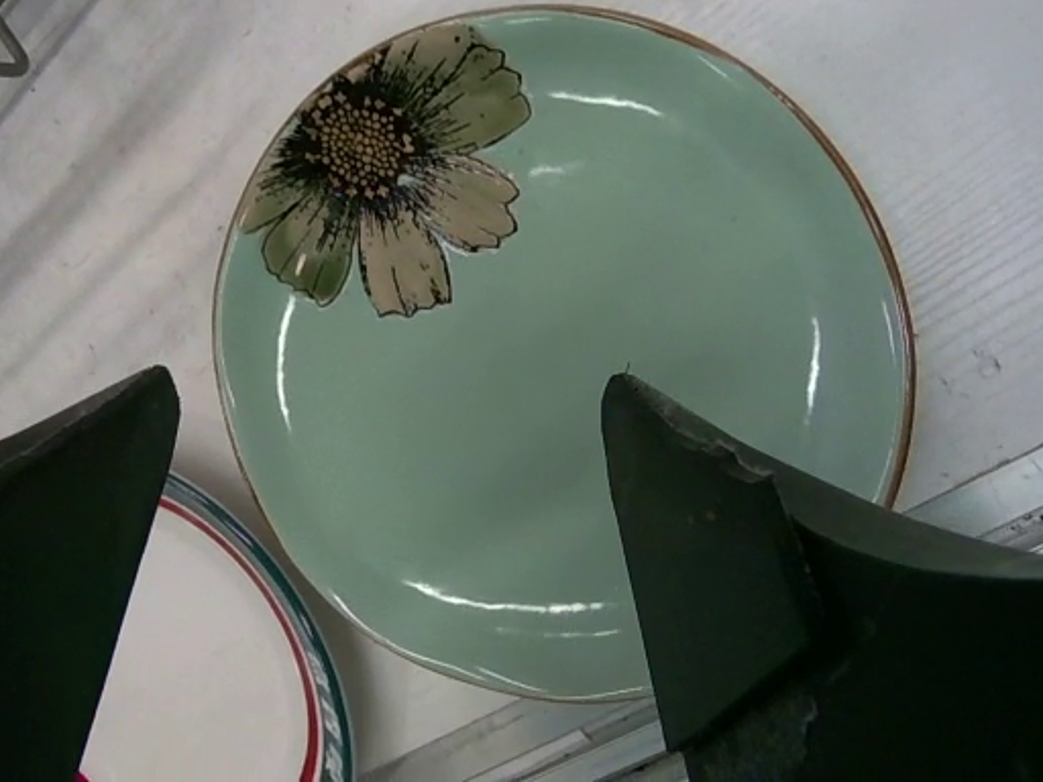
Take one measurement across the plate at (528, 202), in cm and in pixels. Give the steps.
Actual span ≈ 20.0 cm
Edge pixels: (284, 542), (818, 127)
Span in the image = √((818 - 284)² + (542 - 127)²) = 676 px
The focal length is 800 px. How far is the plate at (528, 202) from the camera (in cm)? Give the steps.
Depth = focal length · actual span / span in the image = 800 · 20.0 / 676 = 23.7 cm
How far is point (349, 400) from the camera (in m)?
0.262
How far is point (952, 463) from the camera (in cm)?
20.6
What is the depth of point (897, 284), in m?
0.184
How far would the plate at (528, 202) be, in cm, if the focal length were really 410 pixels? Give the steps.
Depth = focal length · actual span / span in the image = 410 · 20.0 / 676 = 12.1 cm
